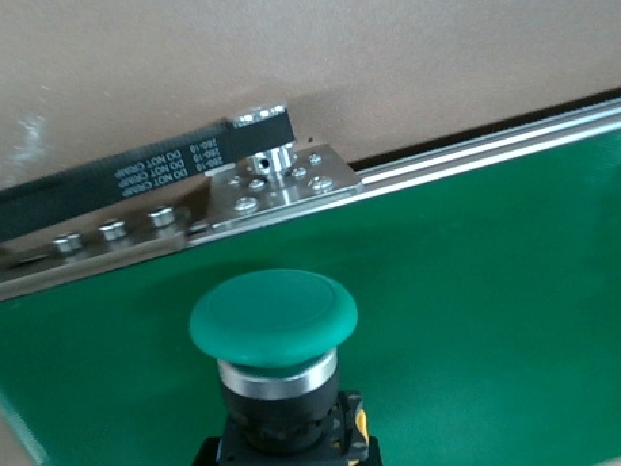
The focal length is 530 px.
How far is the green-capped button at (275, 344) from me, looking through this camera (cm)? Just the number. 11.4
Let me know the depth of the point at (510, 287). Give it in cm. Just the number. 18.0
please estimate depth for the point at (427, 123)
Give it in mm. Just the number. 226
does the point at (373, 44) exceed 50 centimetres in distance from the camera no
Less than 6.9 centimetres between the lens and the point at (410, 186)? no
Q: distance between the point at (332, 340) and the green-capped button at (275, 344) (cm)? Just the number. 1.4
